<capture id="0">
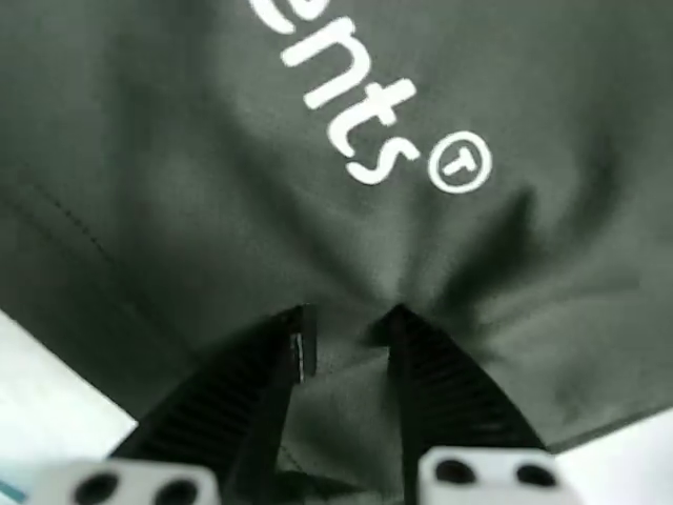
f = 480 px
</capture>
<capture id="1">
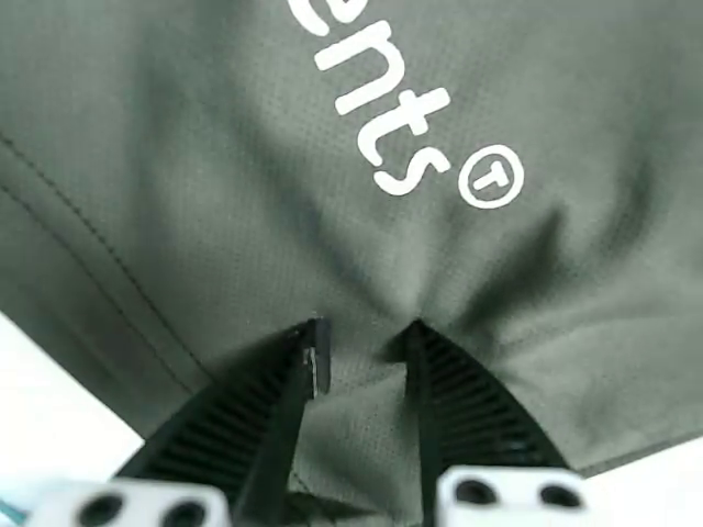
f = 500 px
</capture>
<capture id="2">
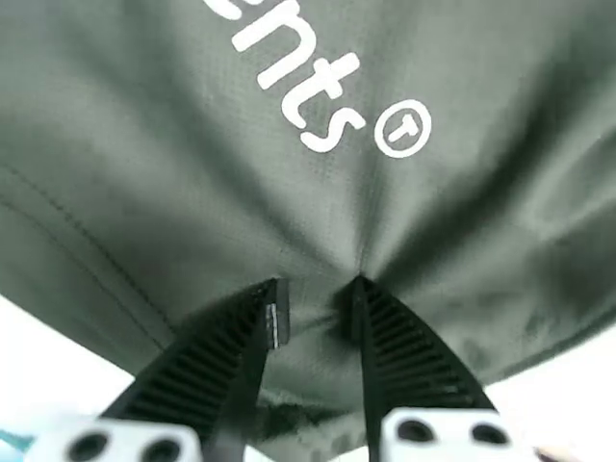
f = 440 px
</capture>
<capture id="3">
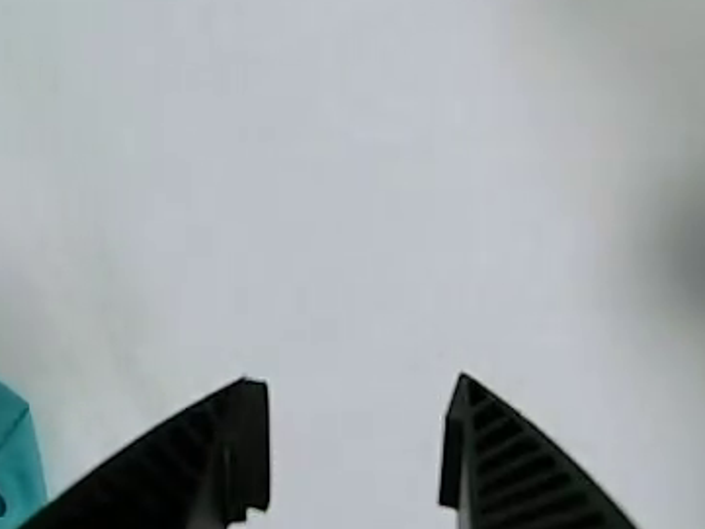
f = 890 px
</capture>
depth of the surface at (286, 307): 29 centimetres
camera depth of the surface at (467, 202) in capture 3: 29 centimetres
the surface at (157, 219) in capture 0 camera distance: 10 centimetres
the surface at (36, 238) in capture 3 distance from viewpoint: 30 centimetres
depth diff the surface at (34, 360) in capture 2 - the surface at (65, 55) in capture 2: 4 centimetres
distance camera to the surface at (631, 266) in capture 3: 28 centimetres
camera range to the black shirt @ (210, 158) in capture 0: 10 centimetres
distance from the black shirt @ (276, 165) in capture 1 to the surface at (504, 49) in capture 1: 5 centimetres
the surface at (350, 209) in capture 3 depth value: 29 centimetres
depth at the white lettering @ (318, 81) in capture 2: 10 centimetres
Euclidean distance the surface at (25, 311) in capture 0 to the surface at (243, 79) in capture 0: 7 centimetres
